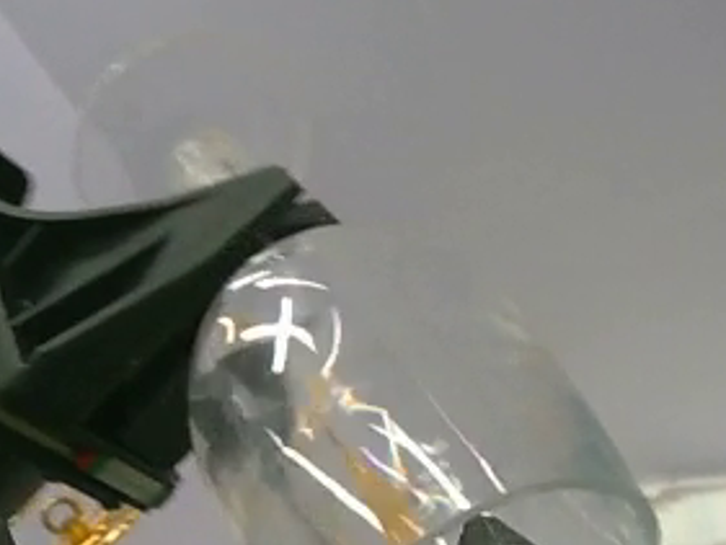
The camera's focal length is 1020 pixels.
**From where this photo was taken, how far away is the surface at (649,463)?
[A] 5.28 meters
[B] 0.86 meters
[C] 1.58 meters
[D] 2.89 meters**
B

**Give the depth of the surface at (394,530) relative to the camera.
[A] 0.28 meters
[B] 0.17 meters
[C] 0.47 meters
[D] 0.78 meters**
B

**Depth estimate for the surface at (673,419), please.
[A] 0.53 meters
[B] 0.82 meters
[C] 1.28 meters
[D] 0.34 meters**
B

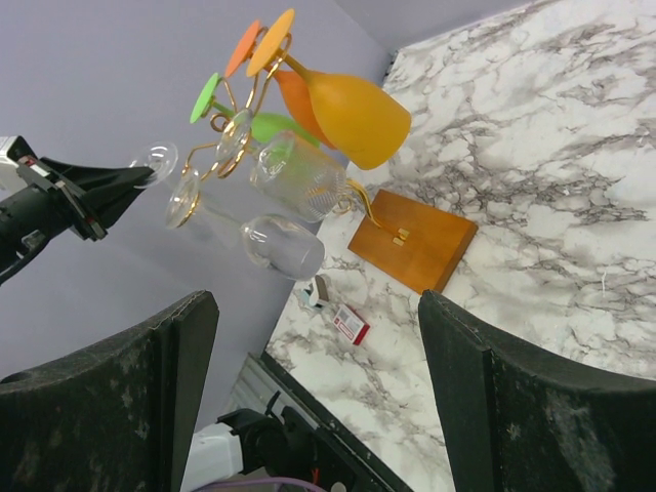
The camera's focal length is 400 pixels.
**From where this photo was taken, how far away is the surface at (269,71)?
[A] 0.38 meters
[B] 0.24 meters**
A

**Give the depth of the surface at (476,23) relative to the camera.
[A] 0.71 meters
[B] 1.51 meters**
A

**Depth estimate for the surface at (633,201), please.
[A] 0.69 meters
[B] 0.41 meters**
B

